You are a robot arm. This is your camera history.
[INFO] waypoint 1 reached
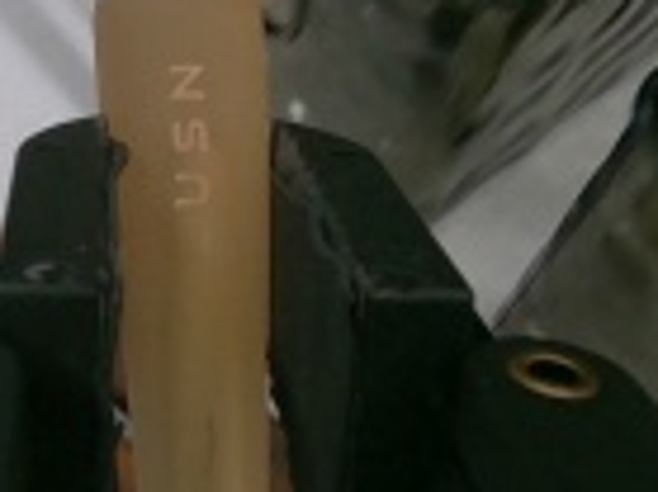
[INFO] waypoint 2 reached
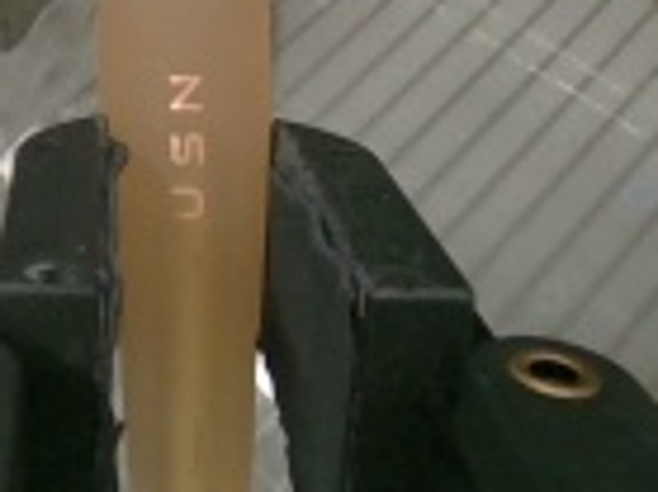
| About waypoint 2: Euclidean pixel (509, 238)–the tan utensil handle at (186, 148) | 16.4 centimetres |
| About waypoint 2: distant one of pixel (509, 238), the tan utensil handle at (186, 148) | pixel (509, 238) |
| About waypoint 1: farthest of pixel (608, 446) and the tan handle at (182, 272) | the tan handle at (182, 272) |
